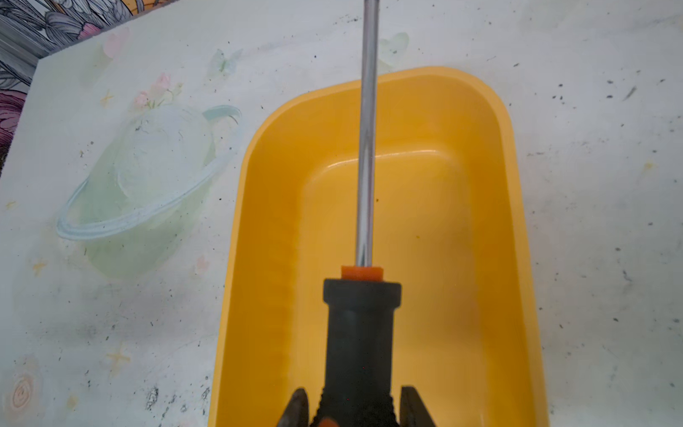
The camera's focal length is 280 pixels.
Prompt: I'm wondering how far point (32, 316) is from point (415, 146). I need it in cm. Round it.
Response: 46 cm

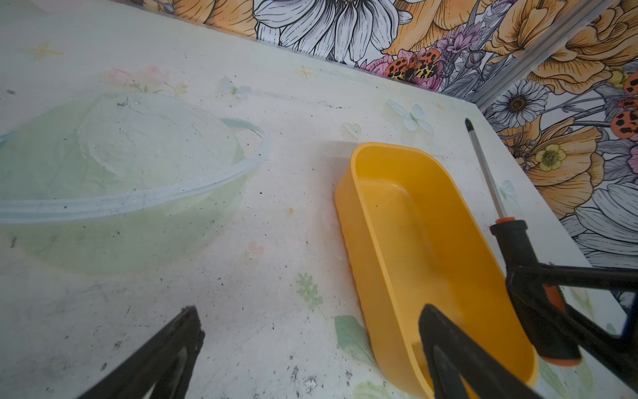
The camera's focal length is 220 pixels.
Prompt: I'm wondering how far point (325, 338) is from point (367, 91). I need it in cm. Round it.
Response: 43 cm

